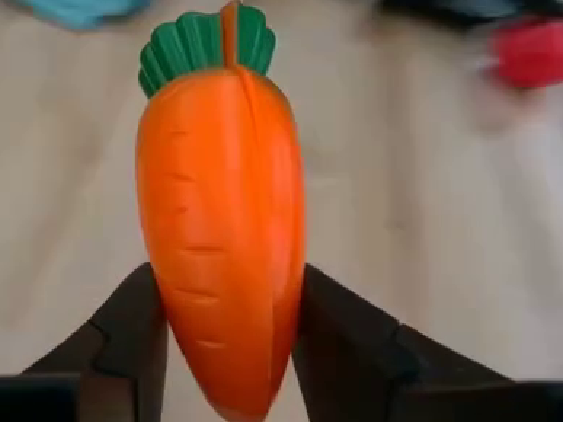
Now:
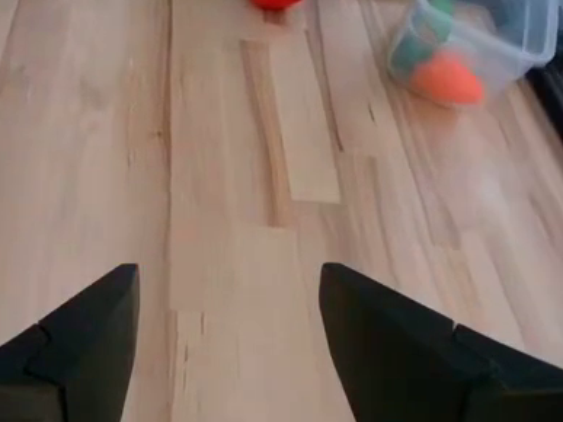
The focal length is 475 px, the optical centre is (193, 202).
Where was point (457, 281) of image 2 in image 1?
out of view
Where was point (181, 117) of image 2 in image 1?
[426, 207]
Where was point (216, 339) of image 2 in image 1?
out of view
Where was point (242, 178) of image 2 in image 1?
[518, 309]
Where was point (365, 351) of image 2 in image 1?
on the gripper
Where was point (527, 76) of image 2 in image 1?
out of view
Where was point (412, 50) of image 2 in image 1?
out of view
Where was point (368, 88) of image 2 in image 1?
out of view
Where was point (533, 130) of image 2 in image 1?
out of view
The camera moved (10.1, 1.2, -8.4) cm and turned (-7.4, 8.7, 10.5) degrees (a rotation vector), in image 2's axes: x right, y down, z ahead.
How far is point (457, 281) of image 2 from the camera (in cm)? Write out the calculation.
In image 1: out of view, so can't triangulate
Estimated depth ≈ 34.9 cm
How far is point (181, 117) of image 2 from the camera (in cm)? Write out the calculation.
In image 1: (426, 207)
Lens distortion: small
Corrected for the turn = (426, 207) rotated by (7.4, -8.7, -10.5) degrees = (336, 113)
Disparity in x = 336 - 181 = 155 px
Pixels from centre = 336 - 193 = 143 px
Depth = (focal length * move right - pixels from centre * move ahead) / disparity = (475 * 10.1 - 143 * (-8.4)) / 155 = (4797.5 - (-1201.2)) / 155 = 5998.7 / 155 = 38.7 cm
